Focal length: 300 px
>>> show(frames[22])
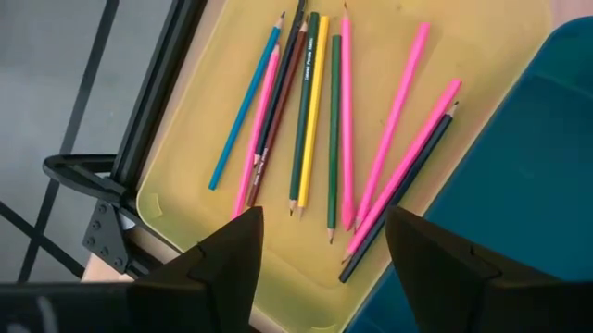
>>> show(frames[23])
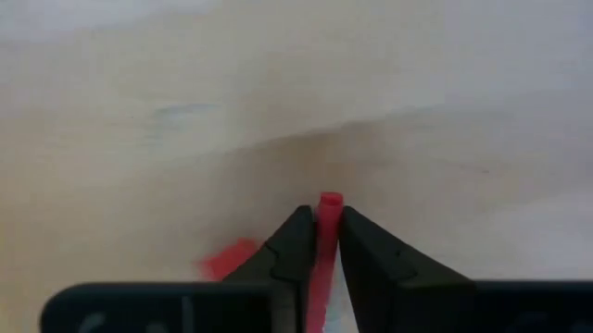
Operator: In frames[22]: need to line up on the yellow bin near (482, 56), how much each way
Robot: Right 12.7 cm, up 5.9 cm
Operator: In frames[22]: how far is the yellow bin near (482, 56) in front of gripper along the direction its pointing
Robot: Around 14.2 cm
